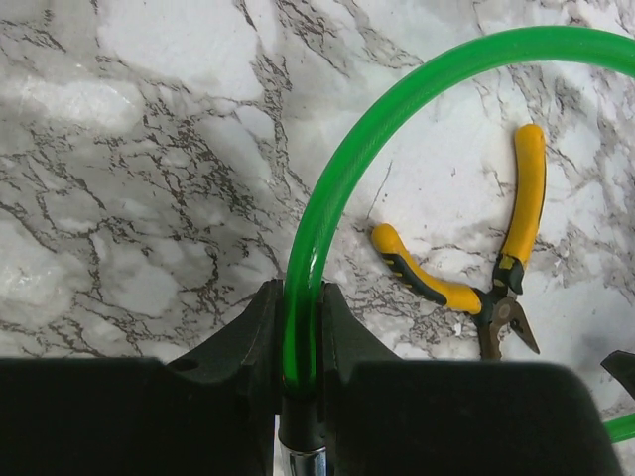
* **nearer of pixel (471,150) and the green hose seen at (397,109):** the green hose seen at (397,109)
* **sensor-to-pixel (373,118) distance:** 0.121 meters
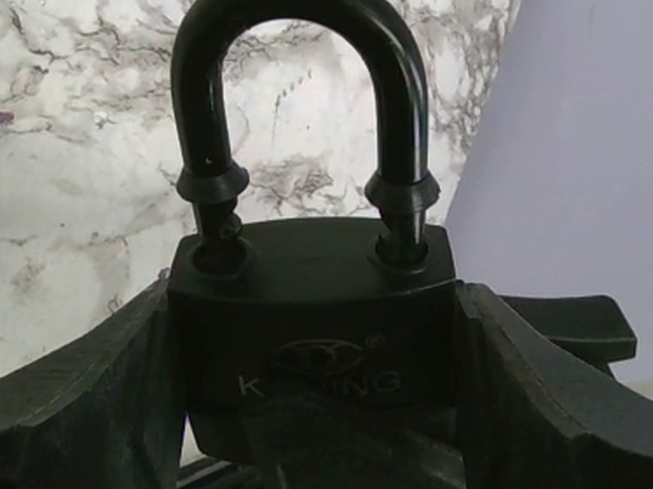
* **nearer of pixel (648,173) and the black padlock seen at (313,303):** the black padlock seen at (313,303)
* **sensor-to-pixel (374,364) distance:** 0.126 meters
